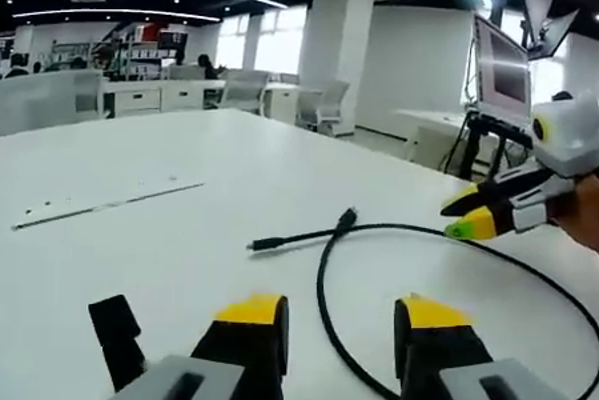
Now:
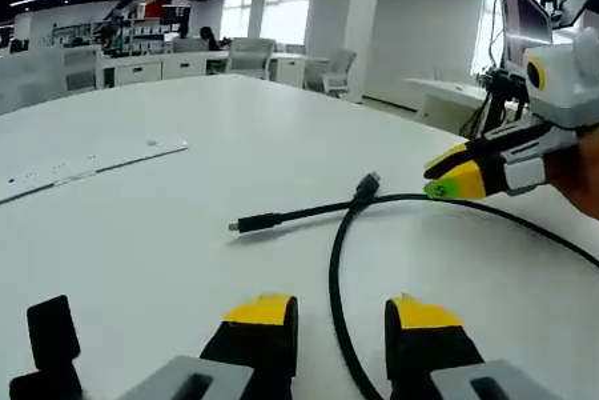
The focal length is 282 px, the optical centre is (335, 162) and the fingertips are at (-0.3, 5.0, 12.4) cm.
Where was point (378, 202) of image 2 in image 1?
[356, 229]
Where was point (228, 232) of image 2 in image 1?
[245, 251]
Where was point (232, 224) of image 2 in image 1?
[248, 245]
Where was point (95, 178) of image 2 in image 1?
[127, 206]
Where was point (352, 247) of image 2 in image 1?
[336, 265]
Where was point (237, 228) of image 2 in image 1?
[252, 248]
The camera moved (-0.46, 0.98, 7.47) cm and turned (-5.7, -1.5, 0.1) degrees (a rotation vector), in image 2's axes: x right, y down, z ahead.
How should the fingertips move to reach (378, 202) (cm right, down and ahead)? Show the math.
Same point in image 1: (356, 229)
Lens distortion: small
Without the rotation = (356, 229) rotated by (5.7, 1.5, -0.1) degrees = (363, 200)
Parallax in x = 363 - 378 = -15 px
Pixels from centre = 363 - 335 = 28 px
Depth = (focal length · move right - pixels from centre · move ahead) / parallax = (282 · (-0.46) - 28 · 7.47) / (-15) = (-129.72 - 209.16) / (-15) = -338.88 / (-15) = 22.6 cm
Right of the camera = (x - centre x) · depth / focal length = (378 - 335) · 22.6 / 282 = 3.4 cm
Down from the camera = (y - centre y) · depth / focal length = (202 - 162) · 22.6 / 282 = 3.2 cm
From the fingertips = (right, down, depth) - fingertips = (3.4, 3.2, 22.6) - (-0.3, 5.0, 12.4) = (3.7, -1.8, 10.2) cm
Would the fingertips close on that exact spot? no
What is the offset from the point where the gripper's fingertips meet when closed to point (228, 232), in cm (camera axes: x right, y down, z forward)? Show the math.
Same point in image 1: (245, 251)
Lens distortion: small
Without the rotation = (245, 251) rotated by (5.7, 1.5, -0.1) degrees = (255, 221)
Parallax in x = 255 - 228 = 27 px
Pixels from centre = 255 - 335 = -80 px
Depth = (focal length · move right - pixels from centre · move ahead) / parallax = (282 · (-0.46) - (-80) · 7.47) / 27 = (-129.72 - (-597.6)) / 27 = 467.88 / 27 = 17.3 cm
Right of the camera ≈ -7.1 cm
Down from the camera ≈ 4.6 cm
From the fingertips = (right, down, depth) - fingertips = (-7.1, 4.6, 17.3) - (-0.3, 5.0, 12.4) = (-6.8, -0.4, 4.9) cm
Would the fingertips close on that exact spot? no
